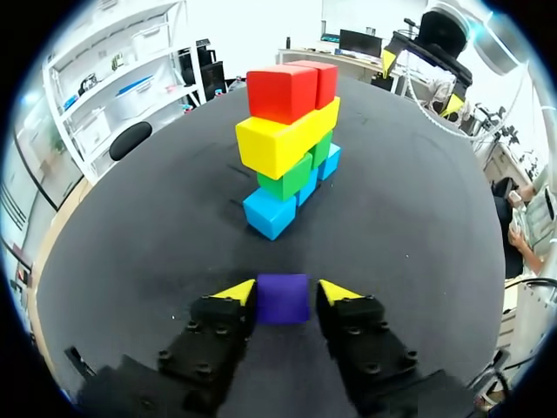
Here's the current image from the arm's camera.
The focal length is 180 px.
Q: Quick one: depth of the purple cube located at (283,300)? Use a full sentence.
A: From the lens, the purple cube located at (283,300) is about 9.8 centimeters away.
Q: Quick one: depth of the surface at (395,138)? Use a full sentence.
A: From the lens, the surface at (395,138) is about 26.4 centimeters away.
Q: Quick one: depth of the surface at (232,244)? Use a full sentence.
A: From the lens, the surface at (232,244) is about 15.0 centimeters away.
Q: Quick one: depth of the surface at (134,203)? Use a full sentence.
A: From the lens, the surface at (134,203) is about 17.5 centimeters away.
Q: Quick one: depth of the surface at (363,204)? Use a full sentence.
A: From the lens, the surface at (363,204) is about 17.6 centimeters away.
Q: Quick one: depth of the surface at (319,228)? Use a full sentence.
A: From the lens, the surface at (319,228) is about 16.0 centimeters away.
